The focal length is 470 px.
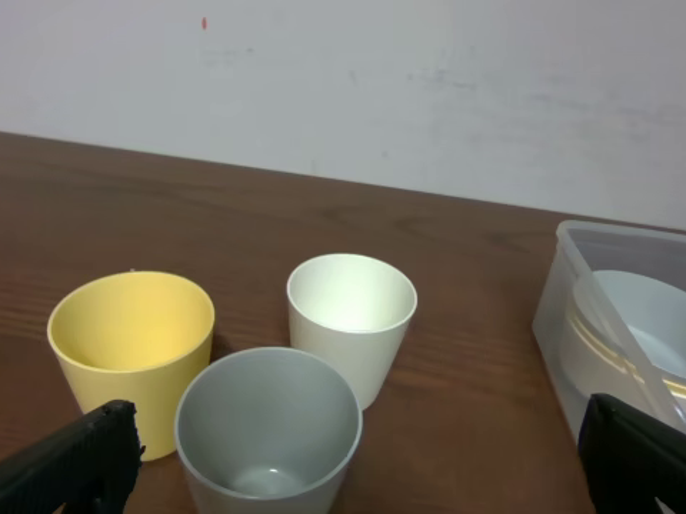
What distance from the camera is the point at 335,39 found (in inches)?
20.69

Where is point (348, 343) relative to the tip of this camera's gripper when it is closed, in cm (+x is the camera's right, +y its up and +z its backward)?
(0.2, -1.2, -15.3)

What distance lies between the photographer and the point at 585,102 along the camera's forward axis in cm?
53.8

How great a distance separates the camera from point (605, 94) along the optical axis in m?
0.533

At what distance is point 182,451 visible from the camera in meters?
0.172

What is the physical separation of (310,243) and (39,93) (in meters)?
0.414

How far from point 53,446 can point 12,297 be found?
13.58 inches

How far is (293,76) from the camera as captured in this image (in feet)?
1.804

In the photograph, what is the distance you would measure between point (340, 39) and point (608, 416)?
0.526 metres

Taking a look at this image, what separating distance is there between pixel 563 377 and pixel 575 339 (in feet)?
0.117

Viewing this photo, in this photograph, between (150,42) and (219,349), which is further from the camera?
(150,42)

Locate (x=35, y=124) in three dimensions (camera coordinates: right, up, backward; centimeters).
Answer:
(-40.1, 17.2, -60.6)

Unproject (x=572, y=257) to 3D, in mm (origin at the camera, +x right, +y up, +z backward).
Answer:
(158, -1, -315)

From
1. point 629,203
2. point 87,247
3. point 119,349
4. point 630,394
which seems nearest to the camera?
point 630,394

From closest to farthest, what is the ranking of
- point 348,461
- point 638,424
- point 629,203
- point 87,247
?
point 638,424
point 348,461
point 87,247
point 629,203

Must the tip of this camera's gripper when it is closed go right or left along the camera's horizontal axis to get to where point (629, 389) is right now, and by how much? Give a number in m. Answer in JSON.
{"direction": "right", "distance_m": 0.153}

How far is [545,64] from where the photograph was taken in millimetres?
521

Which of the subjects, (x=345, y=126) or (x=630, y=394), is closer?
(x=630, y=394)

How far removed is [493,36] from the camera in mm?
510

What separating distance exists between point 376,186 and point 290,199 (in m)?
0.125

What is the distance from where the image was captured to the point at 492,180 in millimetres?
599

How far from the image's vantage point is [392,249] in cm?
48.2

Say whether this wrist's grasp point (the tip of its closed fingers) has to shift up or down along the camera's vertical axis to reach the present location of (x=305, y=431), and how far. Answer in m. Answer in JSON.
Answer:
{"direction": "down", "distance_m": 0.057}

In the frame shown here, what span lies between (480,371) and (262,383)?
0.187 m

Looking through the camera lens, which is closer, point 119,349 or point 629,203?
point 119,349

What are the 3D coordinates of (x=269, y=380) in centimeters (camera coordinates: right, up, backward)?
(-3.6, -6.1, -23.0)

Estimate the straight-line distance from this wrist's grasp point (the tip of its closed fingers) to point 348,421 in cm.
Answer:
12.0
